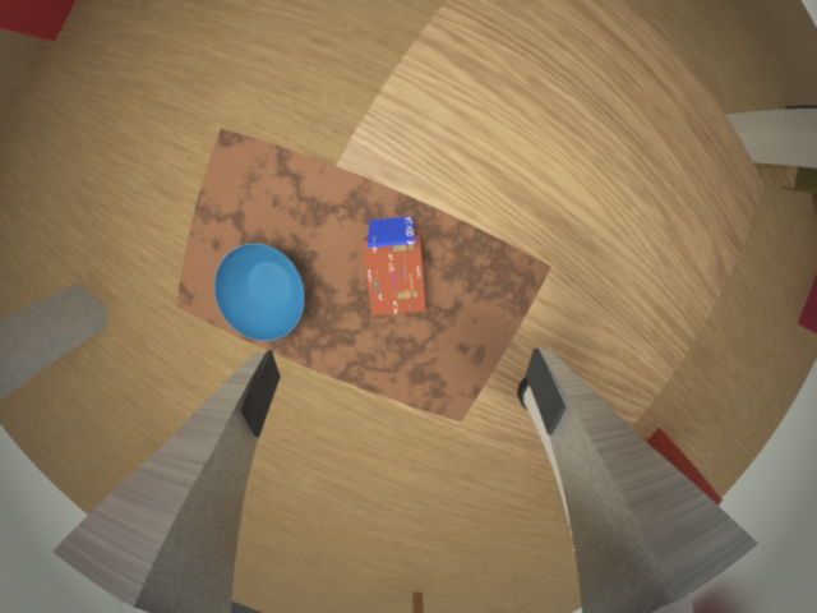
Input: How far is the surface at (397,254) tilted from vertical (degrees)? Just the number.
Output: 90
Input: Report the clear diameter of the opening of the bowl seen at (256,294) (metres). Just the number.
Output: 0.150
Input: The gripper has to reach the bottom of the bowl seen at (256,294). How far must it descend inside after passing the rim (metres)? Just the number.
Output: 0.051
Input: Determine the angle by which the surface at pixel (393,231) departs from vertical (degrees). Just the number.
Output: 22
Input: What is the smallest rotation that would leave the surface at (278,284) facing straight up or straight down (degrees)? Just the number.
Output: 0
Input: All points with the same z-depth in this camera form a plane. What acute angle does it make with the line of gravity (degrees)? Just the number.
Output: 71
